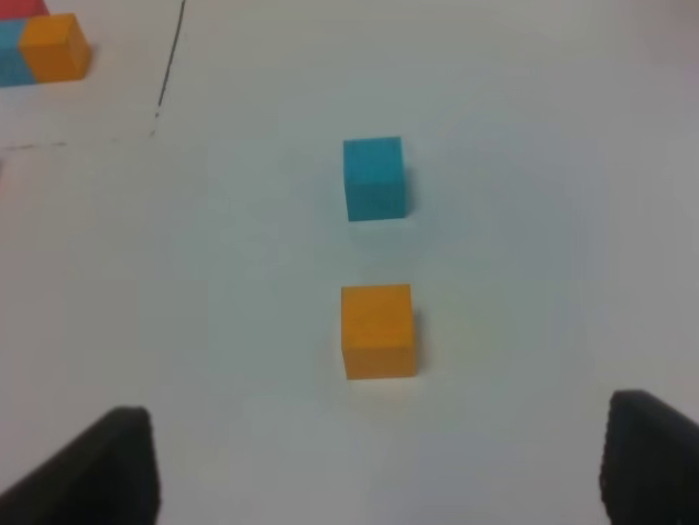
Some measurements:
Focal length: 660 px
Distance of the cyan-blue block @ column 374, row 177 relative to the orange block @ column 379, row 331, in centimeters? 11.7 centimeters
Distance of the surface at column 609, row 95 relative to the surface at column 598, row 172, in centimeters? 9.0 centimeters
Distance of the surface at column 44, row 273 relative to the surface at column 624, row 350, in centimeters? 37.1 centimeters
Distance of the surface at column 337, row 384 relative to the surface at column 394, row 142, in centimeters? 17.1 centimeters
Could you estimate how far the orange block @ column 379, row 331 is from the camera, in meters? 0.364 meters
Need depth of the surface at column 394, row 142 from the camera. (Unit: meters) 0.451 meters
